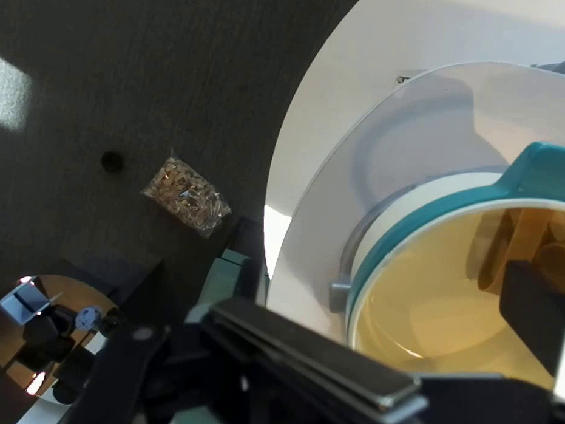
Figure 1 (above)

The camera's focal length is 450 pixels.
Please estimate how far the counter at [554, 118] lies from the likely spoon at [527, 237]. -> 7.6 centimetres
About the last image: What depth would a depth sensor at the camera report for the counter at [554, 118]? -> 22.2 centimetres
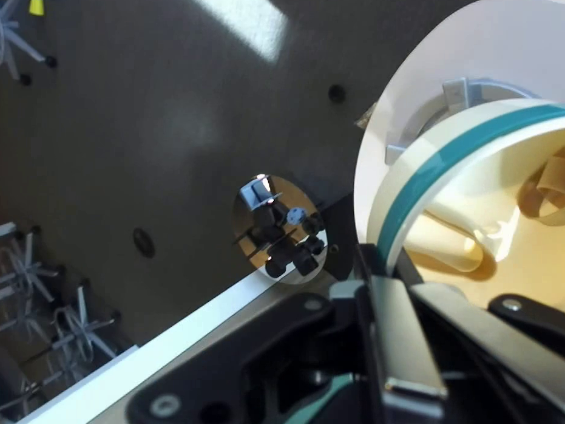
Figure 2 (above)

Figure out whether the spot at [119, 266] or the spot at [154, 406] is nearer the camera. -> the spot at [154, 406]
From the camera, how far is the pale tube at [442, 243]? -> 20.3 centimetres
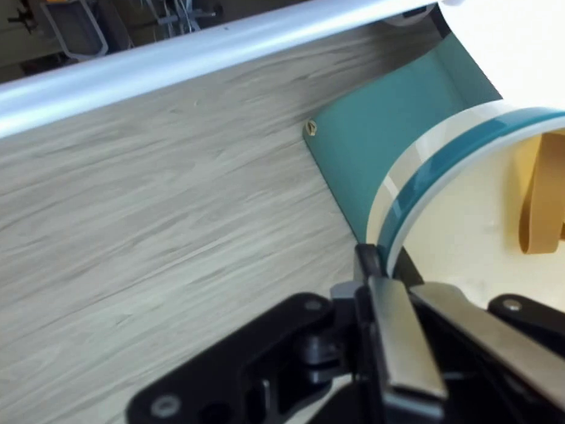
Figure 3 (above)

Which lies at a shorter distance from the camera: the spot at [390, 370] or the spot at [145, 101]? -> the spot at [390, 370]
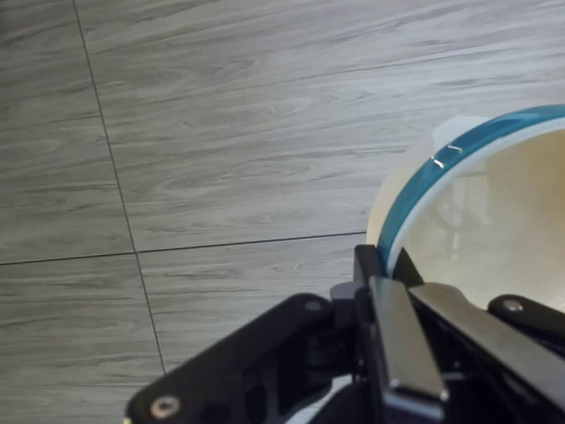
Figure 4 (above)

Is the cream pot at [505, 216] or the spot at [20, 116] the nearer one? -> the cream pot at [505, 216]
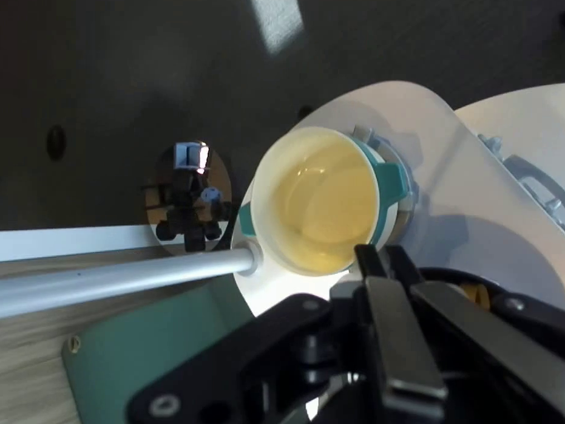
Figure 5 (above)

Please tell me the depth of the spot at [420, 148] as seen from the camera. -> 40.3 centimetres
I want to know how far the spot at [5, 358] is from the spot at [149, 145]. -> 132.8 centimetres
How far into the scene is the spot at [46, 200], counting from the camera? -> 287.8 centimetres
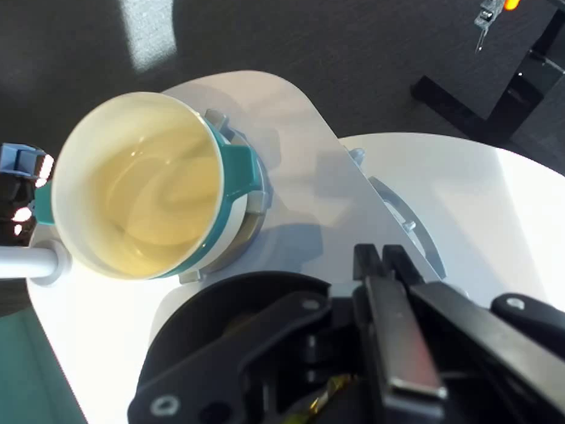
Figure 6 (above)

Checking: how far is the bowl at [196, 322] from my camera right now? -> 27.6 centimetres
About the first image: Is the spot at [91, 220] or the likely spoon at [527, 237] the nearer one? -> the likely spoon at [527, 237]
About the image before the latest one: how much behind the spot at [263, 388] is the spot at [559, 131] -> 63.7 centimetres
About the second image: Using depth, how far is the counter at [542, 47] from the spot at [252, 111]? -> 178.4 centimetres
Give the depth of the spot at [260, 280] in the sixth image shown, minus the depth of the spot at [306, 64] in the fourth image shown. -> -44.5 centimetres
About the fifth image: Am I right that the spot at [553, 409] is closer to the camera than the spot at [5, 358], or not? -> yes
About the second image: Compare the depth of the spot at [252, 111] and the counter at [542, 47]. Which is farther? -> the spot at [252, 111]
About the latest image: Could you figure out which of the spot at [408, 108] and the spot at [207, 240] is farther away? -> the spot at [408, 108]
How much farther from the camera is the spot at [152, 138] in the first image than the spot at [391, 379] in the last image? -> 140.7 centimetres
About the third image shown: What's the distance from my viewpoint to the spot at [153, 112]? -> 135.0 centimetres
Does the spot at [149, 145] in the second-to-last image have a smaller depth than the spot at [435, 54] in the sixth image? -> no
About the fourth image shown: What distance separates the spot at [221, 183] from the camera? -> 77.5 centimetres
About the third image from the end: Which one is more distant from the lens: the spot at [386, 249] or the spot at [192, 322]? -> the spot at [192, 322]
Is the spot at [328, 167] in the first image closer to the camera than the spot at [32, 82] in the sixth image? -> yes
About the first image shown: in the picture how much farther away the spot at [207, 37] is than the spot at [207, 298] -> 25.3 centimetres
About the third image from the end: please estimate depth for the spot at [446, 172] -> 13.7 centimetres
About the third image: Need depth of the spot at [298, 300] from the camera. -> 11.7 centimetres
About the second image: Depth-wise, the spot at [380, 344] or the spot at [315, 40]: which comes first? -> the spot at [380, 344]
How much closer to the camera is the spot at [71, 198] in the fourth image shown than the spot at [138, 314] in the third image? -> 37.4 centimetres
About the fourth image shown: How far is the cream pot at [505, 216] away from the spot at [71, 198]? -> 82.9 centimetres
